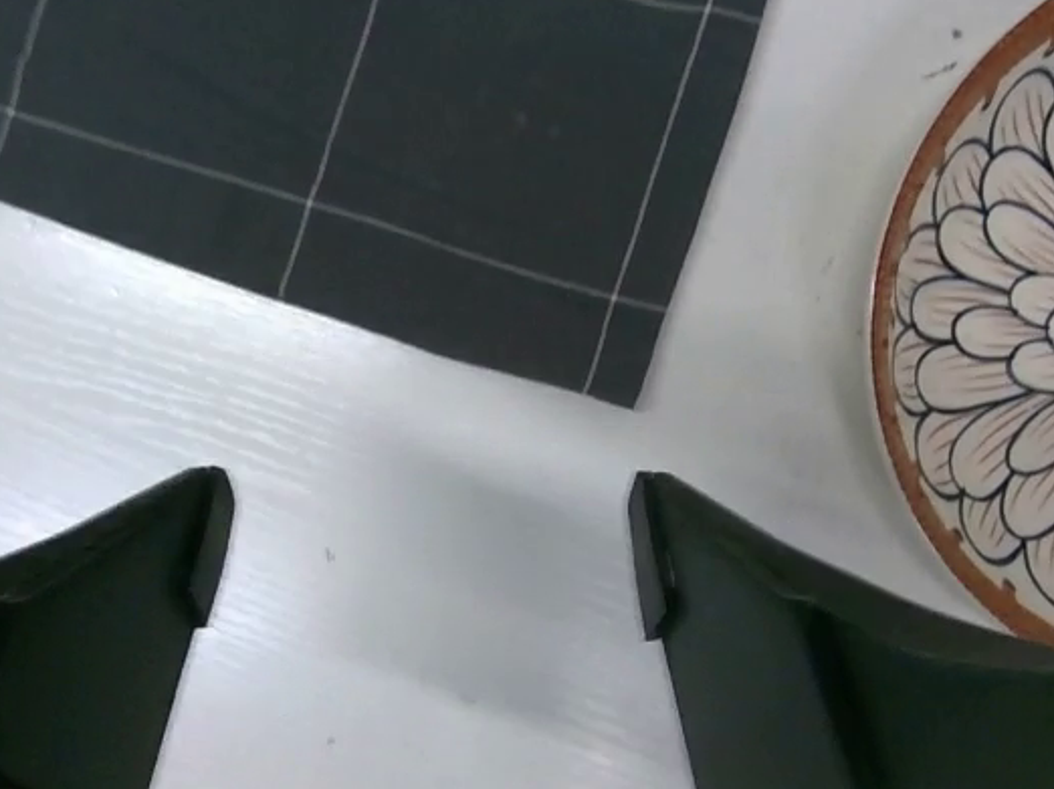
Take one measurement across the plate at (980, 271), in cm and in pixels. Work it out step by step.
Real size ≈ 14.4 cm
Edges: (978, 65), (978, 598)
Apparent size = 598 − 65 = 533 px
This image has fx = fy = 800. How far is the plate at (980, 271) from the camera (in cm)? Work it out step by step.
Depth = focal length × real size / apparent size = 800 × 14.4 / 533 = 21.6 cm
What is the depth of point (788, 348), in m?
0.242
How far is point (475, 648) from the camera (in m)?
0.252
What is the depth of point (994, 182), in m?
0.231
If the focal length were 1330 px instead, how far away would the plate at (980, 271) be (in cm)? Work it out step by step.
Depth = focal length × real size / apparent size = 1330 × 14.4 / 533 = 35.9 cm
